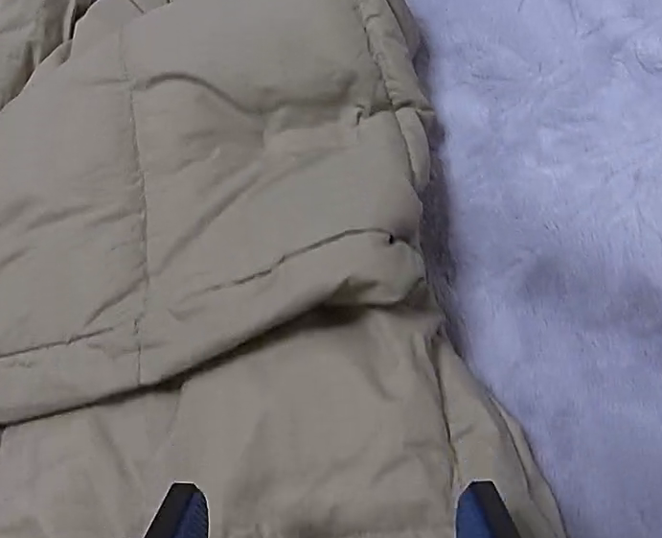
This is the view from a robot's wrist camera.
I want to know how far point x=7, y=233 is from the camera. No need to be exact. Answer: Roughly 22 centimeters.
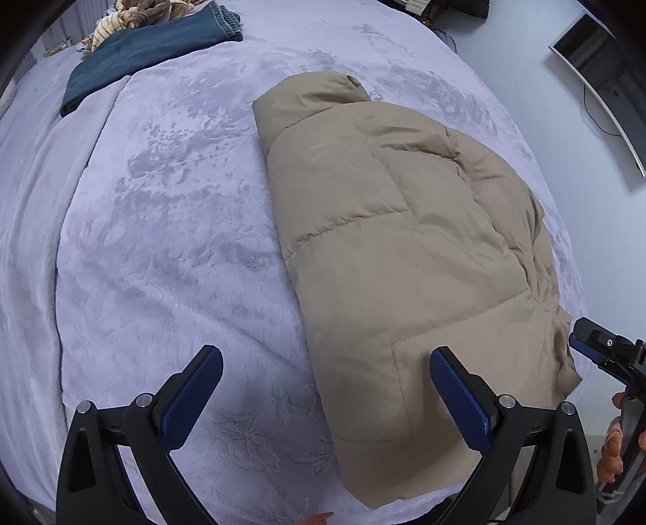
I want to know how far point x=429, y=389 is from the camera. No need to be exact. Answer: Roughly 11 centimeters.
